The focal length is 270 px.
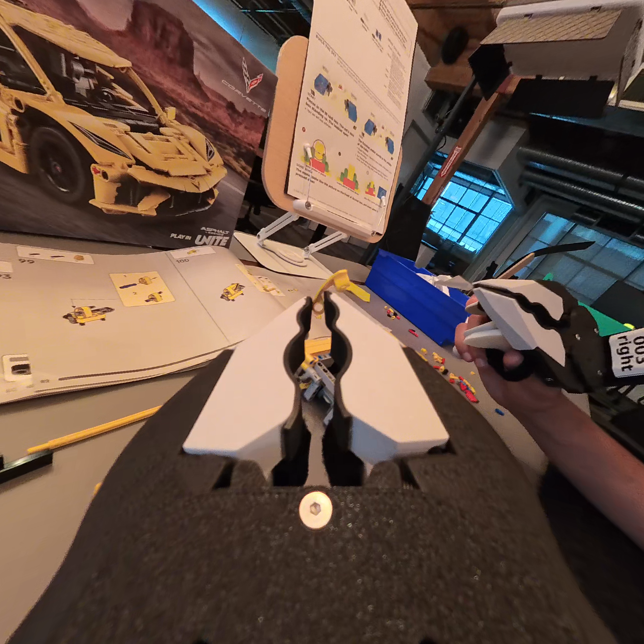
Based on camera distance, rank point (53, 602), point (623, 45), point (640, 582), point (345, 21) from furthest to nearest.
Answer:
point (623, 45) > point (345, 21) > point (640, 582) > point (53, 602)

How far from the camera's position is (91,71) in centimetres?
24.4

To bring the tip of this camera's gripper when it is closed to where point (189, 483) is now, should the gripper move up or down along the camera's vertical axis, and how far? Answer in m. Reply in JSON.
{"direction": "down", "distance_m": 0.049}

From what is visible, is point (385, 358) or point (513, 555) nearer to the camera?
point (513, 555)

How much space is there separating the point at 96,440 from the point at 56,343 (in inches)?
3.32

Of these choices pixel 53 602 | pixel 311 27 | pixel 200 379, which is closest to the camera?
pixel 53 602

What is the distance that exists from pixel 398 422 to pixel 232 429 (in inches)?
1.67

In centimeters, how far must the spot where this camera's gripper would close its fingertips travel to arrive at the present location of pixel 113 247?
32.4

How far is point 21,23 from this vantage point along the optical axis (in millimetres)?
206

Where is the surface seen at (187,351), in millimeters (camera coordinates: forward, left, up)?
(240, 120, -26)

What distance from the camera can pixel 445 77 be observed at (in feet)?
13.477

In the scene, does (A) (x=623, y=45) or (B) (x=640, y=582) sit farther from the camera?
(A) (x=623, y=45)

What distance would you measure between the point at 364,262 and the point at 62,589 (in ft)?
3.269

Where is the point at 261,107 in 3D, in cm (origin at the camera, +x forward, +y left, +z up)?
(37.2, 8.4, 29.5)

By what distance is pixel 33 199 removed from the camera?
0.865ft

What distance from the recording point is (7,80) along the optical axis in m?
0.216

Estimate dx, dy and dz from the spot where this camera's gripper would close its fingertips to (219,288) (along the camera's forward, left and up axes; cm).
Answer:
(16.1, 11.9, 2.4)

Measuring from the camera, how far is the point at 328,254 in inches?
154.04

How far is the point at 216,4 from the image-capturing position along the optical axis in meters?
3.531

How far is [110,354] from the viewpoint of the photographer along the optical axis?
20.4cm

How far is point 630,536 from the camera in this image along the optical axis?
28.8 centimetres

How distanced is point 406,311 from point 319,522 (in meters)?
0.657

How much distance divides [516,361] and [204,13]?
0.453 m

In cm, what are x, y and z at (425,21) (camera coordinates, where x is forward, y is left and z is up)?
(364.4, -140.0, 405.5)

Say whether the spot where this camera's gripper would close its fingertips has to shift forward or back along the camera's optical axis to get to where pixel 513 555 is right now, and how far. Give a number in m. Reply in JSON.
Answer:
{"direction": "back", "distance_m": 0.108}

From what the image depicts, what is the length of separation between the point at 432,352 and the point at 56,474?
0.551 metres

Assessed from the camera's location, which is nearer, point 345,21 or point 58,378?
point 58,378
